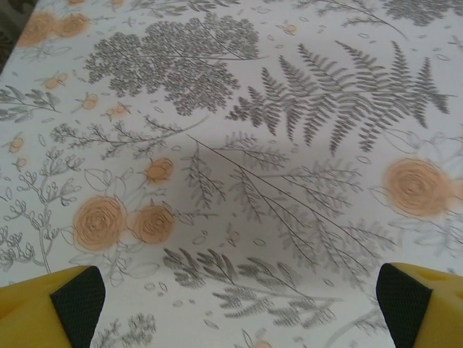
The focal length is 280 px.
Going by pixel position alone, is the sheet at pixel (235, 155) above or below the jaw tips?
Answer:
above
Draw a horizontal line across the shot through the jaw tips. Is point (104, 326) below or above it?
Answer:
below
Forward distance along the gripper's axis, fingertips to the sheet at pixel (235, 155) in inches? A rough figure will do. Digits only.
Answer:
5
